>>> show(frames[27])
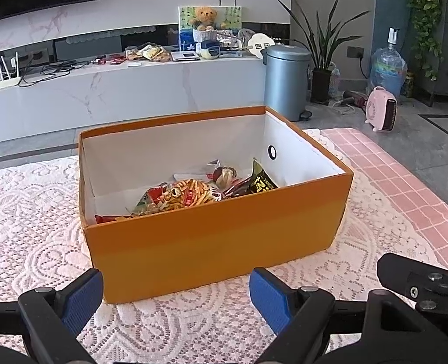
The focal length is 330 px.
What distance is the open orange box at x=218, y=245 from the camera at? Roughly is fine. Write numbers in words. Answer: One foot.
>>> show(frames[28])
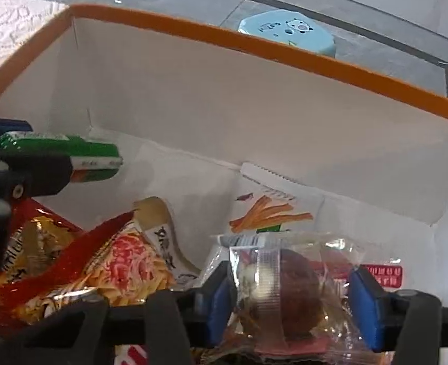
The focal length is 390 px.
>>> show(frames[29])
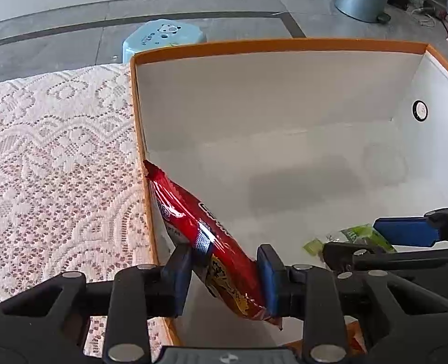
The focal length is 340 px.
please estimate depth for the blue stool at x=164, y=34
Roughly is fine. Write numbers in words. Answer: Three feet.
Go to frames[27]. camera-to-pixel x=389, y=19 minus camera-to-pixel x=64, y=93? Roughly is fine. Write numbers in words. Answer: Two feet.
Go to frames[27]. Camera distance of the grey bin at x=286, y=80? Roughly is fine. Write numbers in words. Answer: Six feet.
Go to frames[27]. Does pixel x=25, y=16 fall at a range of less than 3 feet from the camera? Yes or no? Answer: No.
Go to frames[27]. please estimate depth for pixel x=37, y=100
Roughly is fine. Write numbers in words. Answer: Five feet.
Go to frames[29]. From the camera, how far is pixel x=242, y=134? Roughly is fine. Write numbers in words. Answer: One foot.
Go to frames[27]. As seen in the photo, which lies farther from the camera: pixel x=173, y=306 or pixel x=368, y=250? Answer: Pixel x=368, y=250.
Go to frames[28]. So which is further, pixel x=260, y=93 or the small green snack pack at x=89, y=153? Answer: Pixel x=260, y=93.
